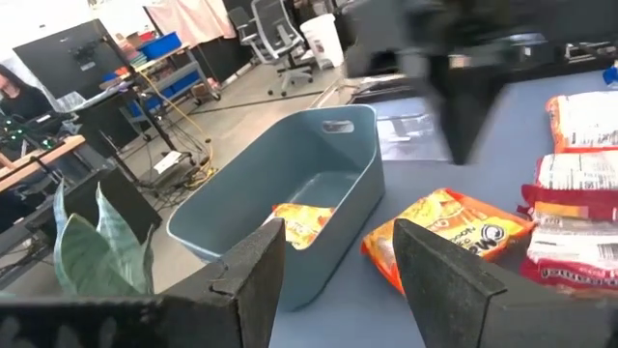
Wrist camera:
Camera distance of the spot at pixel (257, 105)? I'd estimate 400.2 cm.
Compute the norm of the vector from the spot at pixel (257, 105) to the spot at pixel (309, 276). Around 387.6 cm.
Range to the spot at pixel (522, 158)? Roughly 39.3 cm.
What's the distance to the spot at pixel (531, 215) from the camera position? Somewhere near 30.8 cm.
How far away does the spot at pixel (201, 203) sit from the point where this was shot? About 41.0 cm from the camera.
